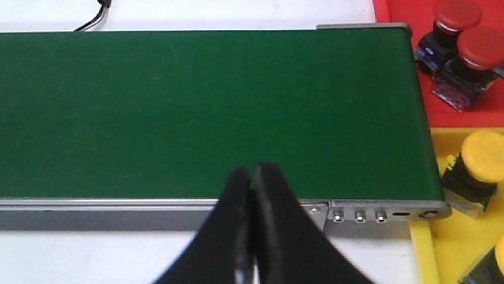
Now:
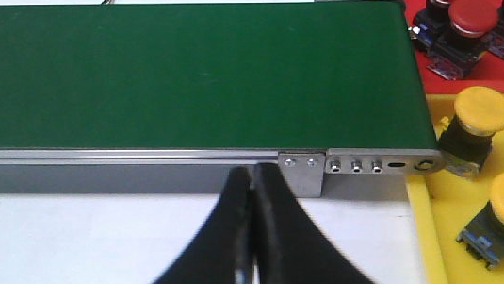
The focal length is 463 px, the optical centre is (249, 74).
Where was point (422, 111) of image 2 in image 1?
[429, 160]
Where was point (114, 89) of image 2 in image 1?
[109, 129]
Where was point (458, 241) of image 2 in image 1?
[460, 283]
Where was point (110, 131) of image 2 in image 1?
[106, 179]
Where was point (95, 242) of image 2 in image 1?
[95, 282]
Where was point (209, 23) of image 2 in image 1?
[207, 52]
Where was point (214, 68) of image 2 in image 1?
[212, 105]
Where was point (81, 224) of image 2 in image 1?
[80, 263]
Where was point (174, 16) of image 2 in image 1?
[170, 45]
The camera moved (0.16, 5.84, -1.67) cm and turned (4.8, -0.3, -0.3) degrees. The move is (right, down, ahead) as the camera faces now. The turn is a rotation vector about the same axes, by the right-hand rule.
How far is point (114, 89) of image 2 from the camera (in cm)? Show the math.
Match in image 1: (109, 129)
Lens distortion: small
With the camera's turn undone = (109, 129) rotated by (-4.8, 0.3, 0.3) degrees = (109, 168)
Disparity in y = 168 - 89 = 79 px
Pixels from centre = 168 - 74 = 94 px
Depth = (focal length · move down - pixels from centre · move ahead) / disparity = (463 · 5.84 - 94 · (-1.67)) / 79 = (2703.92 - (-156.98)) / 79 = 2860.9 / 79 = 36.2 cm
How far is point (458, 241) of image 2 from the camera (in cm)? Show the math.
Match in image 1: (460, 283)
Lens distortion: small
With the camera's turn undone = (460, 283) rotated by (-4.8, 0.3, 0.3) degrees = (471, 333)
Disparity in y = 333 - 241 = 92 px
Pixels from centre = 333 - 74 = 259 px
Depth = (focal length · move down - pixels from centre · move ahead) / disparity = (463 · 5.84 - 259 · (-1.67)) / 92 = (2703.92 - (-432.53)) / 92 = 3136.45 / 92 = 34.1 cm
